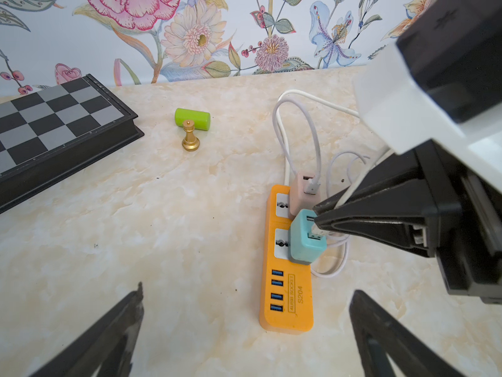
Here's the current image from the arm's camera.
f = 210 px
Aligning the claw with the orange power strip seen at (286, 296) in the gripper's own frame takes 4 cm to the right and 10 cm down.
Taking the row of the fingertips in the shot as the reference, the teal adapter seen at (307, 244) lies above it.
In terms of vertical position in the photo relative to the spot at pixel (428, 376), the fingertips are further up.
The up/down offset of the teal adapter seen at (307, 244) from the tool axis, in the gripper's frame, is 5 cm down.
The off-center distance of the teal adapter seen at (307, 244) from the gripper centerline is 6 cm to the right.
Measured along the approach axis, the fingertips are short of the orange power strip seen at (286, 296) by 8 cm.
